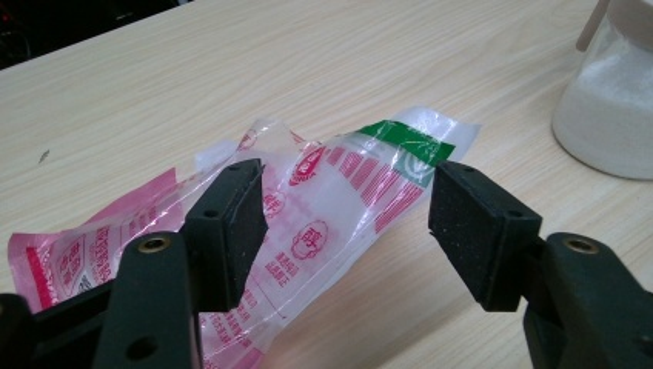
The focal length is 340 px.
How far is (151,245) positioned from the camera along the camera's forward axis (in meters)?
0.07

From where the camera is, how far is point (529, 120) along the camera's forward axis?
237 mm

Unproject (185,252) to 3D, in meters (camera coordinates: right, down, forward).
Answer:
(-0.030, 0.014, 0.071)

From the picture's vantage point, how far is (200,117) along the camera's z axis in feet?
0.95

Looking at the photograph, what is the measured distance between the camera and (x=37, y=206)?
25.1 cm

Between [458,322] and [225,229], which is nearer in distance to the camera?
[225,229]

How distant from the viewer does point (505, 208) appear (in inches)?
3.06

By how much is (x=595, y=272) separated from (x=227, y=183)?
0.280 feet

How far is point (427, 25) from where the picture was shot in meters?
0.33

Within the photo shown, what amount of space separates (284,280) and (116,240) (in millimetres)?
87

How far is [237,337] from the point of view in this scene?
0.13 meters

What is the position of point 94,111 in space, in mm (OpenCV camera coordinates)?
(-224, -71, 320)

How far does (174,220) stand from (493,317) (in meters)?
0.16

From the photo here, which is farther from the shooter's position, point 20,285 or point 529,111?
point 529,111

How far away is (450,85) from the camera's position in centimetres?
27.2

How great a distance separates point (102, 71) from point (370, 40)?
294 millimetres

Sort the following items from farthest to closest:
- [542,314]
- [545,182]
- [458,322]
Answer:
[545,182] → [458,322] → [542,314]

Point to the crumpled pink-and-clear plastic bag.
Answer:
(324, 191)
